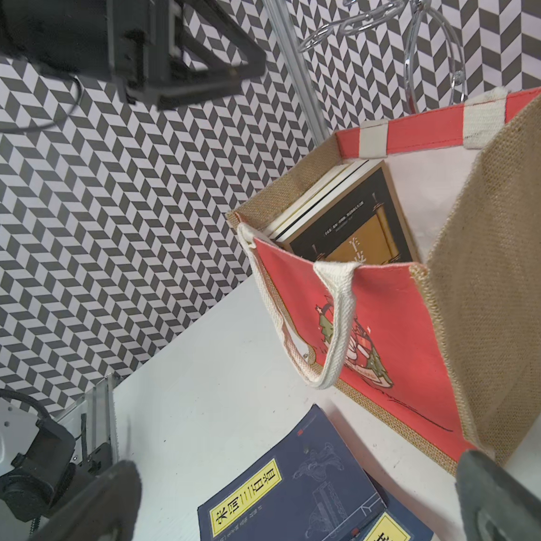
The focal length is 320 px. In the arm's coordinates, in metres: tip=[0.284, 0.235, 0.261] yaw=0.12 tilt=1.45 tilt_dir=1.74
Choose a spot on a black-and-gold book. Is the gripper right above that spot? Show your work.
Black-and-gold book: at (354, 220)
Where the gripper would land: below the picture
Gap right in the picture ≈ 0.065 m
Gap up in the picture ≈ 0.279 m
Picture right, in the arm's axes = (cos(yaw), sin(yaw)) = (cos(0.12), sin(0.12)) = (0.993, 0.120)
Picture up, in the arm's axes = (-sin(yaw), cos(yaw)) = (-0.120, 0.993)
Move = gap right · picture right + gap up · picture up = 0.065 · (0.993, 0.120) + 0.279 · (-0.120, 0.993) = (0.031, 0.285) m
Target = tip + move = (0.284, 0.235) + (0.031, 0.285) = (0.315, 0.520) m
Length of the move = √(0.031² + 0.285²) = 0.287 m
Lined up (within 0.02 m)? 0.287 ≥ 0.02, so no
